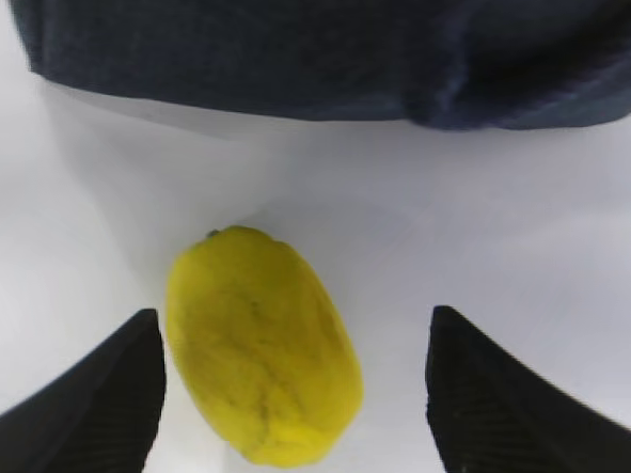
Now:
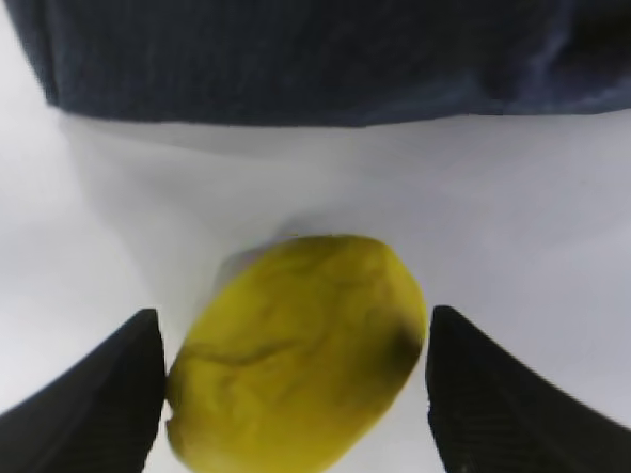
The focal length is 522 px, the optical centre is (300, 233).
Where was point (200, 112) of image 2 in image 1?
[174, 94]
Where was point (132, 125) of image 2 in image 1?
[110, 98]
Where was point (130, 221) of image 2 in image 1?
[102, 187]
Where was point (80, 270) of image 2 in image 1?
[52, 228]
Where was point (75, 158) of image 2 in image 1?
[54, 124]
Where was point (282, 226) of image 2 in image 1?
[242, 204]
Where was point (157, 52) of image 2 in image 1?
[140, 39]
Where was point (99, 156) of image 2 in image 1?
[77, 124]
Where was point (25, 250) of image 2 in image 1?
[1, 205]
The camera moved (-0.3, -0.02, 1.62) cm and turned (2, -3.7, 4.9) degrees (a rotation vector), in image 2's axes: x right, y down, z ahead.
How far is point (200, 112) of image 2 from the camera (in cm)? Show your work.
Same point in image 1: (174, 94)
Lens distortion: small
With the camera's turn undone = (174, 94) rotated by (-2, 3.7, -4.9) degrees = (200, 125)
Parallax in y = 125 - 112 = 13 px
Pixels from centre = 125 - 233 = -108 px
Depth = (focal length * move down - pixels from centre * move ahead) / parallax = (522 * (-0.02) - (-108) * 1.62) / 13 = (-10.44 - (-174.96)) / 13 = 164.52 / 13 = 12.7 cm
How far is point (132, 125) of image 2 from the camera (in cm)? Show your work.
Same point in image 1: (110, 98)
Lens distortion: small
With the camera's turn undone = (110, 98) rotated by (-2, 3.7, -4.9) degrees = (139, 135)
Parallax in y = 135 - 125 = 10 px
Pixels from centre = 135 - 233 = -98 px
Depth = (focal length * move down - pixels from centre * move ahead) / parallax = (522 * (-0.02) - (-98) * 1.62) / 10 = (-10.44 - (-158.76)) / 10 = 148.32 / 10 = 14.8 cm
